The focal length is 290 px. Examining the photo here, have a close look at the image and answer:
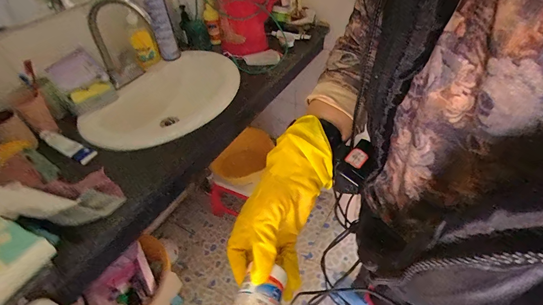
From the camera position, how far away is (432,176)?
223 millimetres

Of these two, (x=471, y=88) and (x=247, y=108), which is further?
(x=247, y=108)

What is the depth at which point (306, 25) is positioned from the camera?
1104mm

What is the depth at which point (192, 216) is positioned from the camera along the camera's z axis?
1381mm

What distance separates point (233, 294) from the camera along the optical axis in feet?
3.66

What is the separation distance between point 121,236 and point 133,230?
0.105 ft

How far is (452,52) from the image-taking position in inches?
7.50

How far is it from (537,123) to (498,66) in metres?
0.03

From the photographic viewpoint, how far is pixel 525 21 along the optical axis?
0.436 feet

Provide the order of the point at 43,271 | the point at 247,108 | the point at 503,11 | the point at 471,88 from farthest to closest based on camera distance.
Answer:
the point at 247,108, the point at 43,271, the point at 471,88, the point at 503,11

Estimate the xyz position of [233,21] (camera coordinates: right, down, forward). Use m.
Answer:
(-0.119, -0.408, 0.915)

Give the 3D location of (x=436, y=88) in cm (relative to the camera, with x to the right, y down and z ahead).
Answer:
(11.3, -4.4, 20.2)

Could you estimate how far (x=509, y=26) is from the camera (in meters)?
0.14

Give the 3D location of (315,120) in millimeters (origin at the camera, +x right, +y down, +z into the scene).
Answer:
(49, -36, 328)

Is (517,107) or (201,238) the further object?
(201,238)

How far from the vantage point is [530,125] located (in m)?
0.14

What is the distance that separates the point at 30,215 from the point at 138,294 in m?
0.50

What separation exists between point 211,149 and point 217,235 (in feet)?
2.21

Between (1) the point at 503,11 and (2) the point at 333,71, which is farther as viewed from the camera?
(2) the point at 333,71

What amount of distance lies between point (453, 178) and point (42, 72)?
955 millimetres

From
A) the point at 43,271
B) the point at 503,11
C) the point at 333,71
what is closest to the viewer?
the point at 503,11

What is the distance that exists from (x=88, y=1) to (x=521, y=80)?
1.04 meters

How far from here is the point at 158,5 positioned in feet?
2.85
